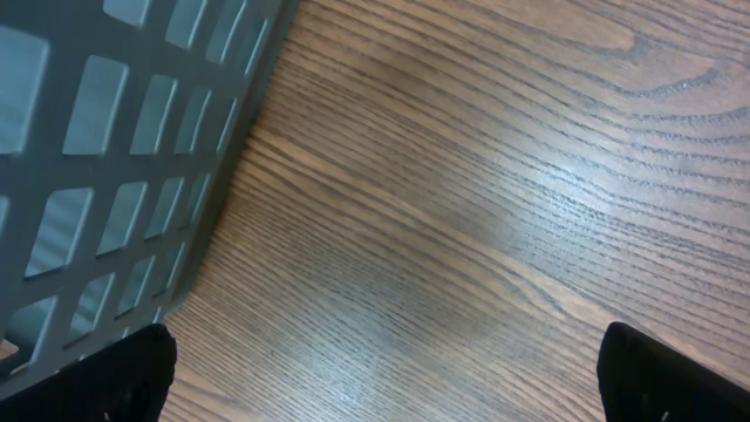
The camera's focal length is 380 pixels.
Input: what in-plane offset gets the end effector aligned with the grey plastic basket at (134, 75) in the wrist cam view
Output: 0.069 m left; 0.060 m up
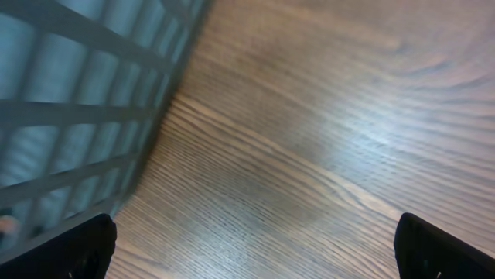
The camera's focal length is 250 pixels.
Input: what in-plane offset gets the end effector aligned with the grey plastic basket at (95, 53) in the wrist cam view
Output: 0.068 m left; 0.058 m up
